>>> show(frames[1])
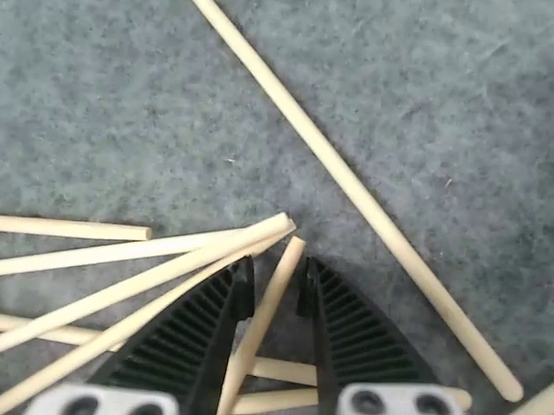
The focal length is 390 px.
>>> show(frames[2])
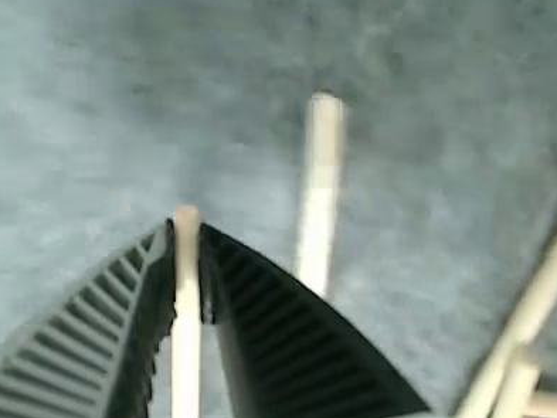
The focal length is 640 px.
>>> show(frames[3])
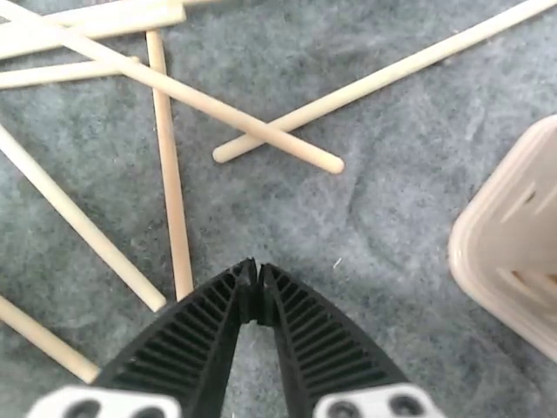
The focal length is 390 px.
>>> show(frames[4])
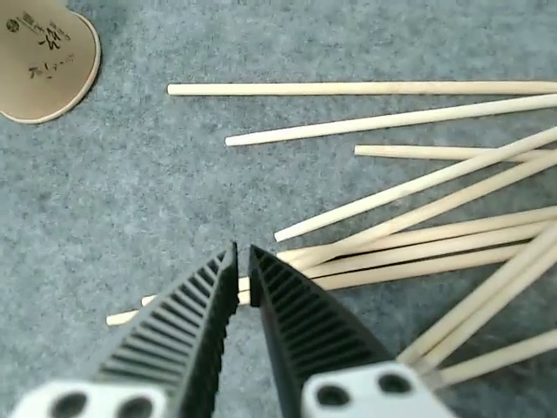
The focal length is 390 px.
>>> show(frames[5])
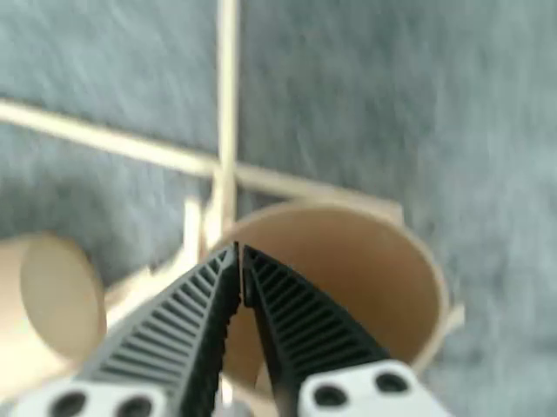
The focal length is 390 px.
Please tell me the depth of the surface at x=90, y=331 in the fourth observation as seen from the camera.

17.2 centimeters.

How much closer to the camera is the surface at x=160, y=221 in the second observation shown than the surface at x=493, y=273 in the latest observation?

3.5 centimeters.

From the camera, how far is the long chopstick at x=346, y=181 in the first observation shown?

14.3 centimeters.

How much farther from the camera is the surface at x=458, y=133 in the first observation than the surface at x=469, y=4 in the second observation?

2.8 centimeters.

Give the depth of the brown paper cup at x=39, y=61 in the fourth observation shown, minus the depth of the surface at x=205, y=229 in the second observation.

6.2 centimeters.

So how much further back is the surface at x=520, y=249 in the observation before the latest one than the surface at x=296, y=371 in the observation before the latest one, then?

6.7 centimeters.

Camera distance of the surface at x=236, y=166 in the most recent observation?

15.9 centimeters.

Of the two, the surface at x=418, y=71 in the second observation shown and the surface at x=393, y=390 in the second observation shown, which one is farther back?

The surface at x=418, y=71 in the second observation shown.

